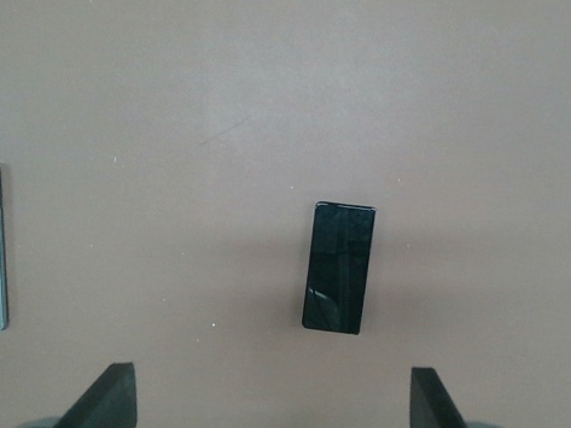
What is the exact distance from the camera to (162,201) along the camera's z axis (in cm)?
57.3

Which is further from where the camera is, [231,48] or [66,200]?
[66,200]

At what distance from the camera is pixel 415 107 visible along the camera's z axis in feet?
1.763

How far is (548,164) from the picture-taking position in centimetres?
53.5

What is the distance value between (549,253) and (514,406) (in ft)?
0.657

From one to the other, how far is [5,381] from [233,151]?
0.421 m

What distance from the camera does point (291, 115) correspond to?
549mm

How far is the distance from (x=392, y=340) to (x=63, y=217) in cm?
43.3

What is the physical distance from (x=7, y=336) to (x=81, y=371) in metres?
0.103

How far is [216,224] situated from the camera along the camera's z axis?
1.878 feet

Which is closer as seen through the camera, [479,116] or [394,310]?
[479,116]

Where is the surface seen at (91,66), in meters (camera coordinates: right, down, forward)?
(-0.229, -0.174, 0.557)

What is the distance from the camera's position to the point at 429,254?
0.560 meters

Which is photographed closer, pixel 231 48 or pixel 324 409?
pixel 231 48

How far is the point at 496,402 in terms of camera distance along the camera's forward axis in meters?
0.576

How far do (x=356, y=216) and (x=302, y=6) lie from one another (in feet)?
0.823

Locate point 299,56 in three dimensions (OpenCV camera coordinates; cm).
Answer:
(1.7, -18.4, 53.9)

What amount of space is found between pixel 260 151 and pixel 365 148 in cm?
12.4

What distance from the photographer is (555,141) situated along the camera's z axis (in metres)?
0.531

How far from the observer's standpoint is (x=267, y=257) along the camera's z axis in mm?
574

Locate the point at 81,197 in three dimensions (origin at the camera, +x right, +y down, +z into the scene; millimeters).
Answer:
(-248, -21, 578)
